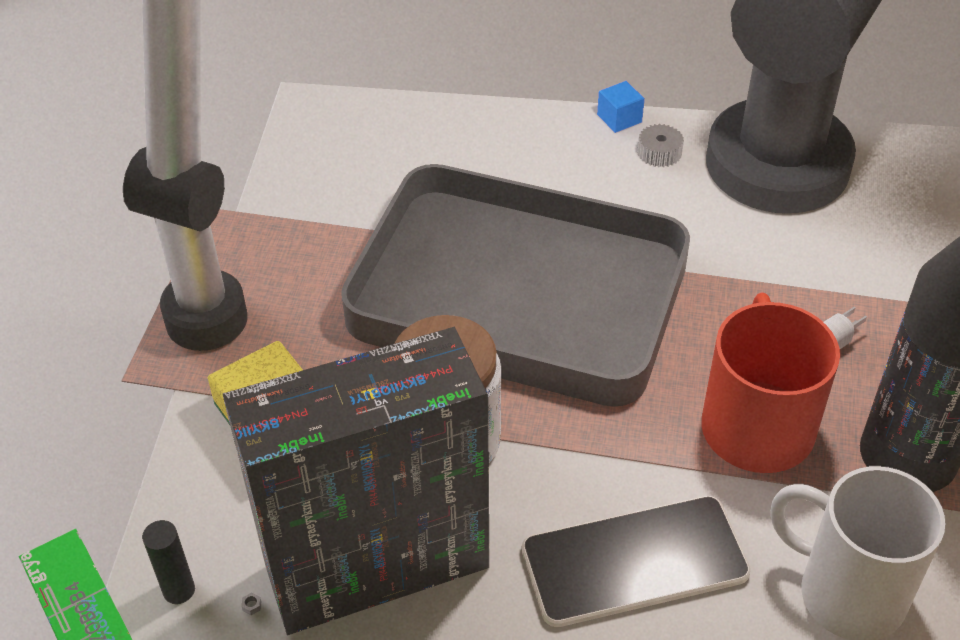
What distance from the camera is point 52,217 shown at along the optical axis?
234.4 cm

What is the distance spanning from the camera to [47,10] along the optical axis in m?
2.762

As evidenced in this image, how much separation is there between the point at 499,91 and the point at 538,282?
1.475 meters

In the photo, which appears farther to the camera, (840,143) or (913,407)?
(840,143)

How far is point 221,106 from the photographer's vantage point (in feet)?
8.354

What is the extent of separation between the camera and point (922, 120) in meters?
2.498

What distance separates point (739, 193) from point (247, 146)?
1.440 metres

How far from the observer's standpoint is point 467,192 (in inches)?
47.98

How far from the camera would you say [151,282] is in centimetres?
223.6

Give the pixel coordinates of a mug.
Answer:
(774, 363)

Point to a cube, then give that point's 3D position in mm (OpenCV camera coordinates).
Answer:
(620,106), at (136, -206, 1269)

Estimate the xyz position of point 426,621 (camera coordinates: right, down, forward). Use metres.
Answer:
(-0.038, 0.215, 0.940)

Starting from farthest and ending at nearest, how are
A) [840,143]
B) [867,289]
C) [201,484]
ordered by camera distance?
[840,143], [867,289], [201,484]

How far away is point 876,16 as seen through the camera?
2720 millimetres

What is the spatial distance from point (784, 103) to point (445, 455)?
0.506 m

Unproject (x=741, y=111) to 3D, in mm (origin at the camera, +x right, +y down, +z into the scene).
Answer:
(250, -199, 1258)

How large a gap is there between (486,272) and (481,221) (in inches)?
2.55

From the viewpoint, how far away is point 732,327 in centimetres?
100.9
